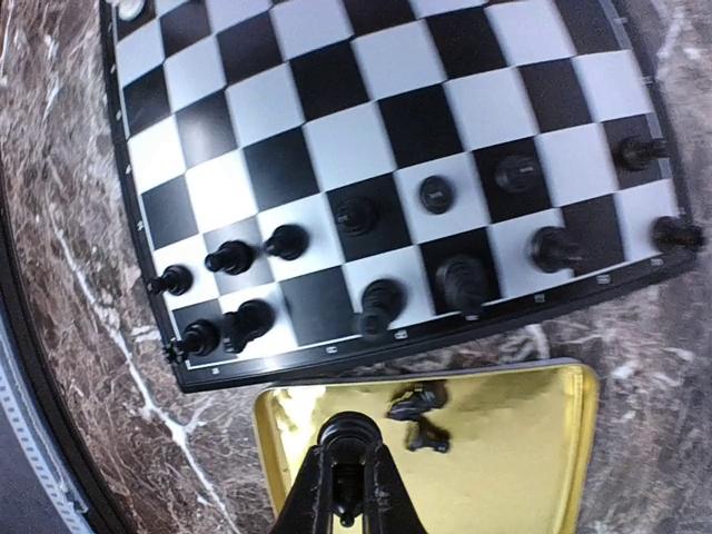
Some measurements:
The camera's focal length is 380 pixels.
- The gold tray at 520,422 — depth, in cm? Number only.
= 17.3
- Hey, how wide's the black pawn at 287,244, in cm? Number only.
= 1.5
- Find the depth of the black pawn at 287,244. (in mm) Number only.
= 157
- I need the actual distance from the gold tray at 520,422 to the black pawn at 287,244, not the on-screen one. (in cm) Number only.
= 14.6
